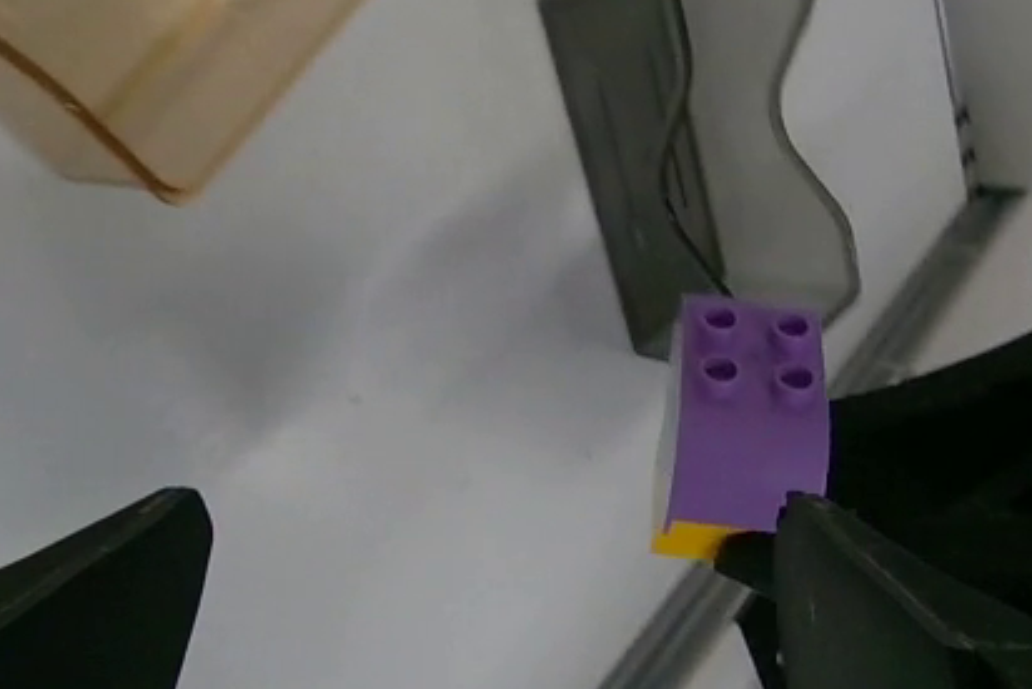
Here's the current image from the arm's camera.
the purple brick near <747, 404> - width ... 1.3 in.
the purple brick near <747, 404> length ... 2.0 in.
